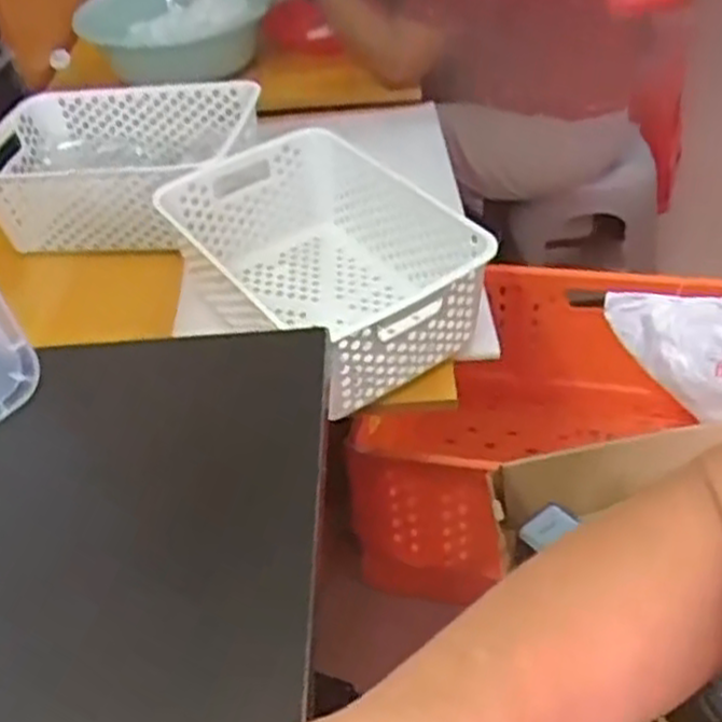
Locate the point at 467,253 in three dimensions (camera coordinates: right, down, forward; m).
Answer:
(0.099, -0.100, 0.789)

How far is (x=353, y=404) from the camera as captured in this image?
74.9 cm

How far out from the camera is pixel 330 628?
1185 millimetres

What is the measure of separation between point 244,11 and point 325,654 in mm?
950

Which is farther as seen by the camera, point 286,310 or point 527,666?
point 286,310

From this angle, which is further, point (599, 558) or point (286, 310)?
point (286, 310)

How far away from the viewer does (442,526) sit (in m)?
1.075

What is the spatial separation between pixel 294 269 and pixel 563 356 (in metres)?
0.602

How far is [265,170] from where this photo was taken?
91.8cm

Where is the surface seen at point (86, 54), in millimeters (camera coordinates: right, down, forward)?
(-428, -479, 1340)

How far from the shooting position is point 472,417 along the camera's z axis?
1464 mm

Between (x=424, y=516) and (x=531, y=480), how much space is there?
288 mm

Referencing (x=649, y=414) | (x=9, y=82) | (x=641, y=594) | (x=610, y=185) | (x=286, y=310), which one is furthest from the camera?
(x=610, y=185)

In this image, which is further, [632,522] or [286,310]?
[286,310]

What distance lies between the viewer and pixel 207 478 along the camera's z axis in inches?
20.50

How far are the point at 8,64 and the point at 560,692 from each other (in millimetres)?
1079

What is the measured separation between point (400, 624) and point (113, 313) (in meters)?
0.593

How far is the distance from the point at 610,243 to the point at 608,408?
0.725 meters

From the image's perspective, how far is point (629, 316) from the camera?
3.089ft

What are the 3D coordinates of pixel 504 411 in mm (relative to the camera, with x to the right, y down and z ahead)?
(249, 87, 1458)

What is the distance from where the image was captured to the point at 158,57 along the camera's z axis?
130.3 cm

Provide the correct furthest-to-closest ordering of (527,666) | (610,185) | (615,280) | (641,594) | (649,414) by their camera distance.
(610,185) > (649,414) > (615,280) > (641,594) > (527,666)

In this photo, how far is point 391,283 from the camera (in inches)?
35.05
